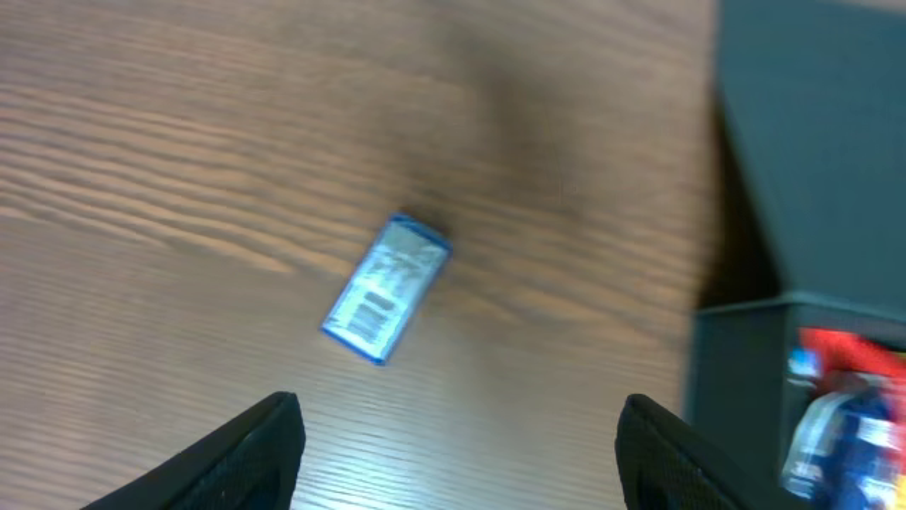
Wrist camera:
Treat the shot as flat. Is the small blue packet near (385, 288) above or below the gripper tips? above
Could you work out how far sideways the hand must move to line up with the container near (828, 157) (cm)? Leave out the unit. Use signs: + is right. 21.7
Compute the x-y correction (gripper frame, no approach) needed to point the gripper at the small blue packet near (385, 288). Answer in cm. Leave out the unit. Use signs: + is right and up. [-3.8, -5.3]
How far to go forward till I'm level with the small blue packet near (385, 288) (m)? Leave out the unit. 0.145
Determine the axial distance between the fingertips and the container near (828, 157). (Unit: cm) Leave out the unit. 19.2
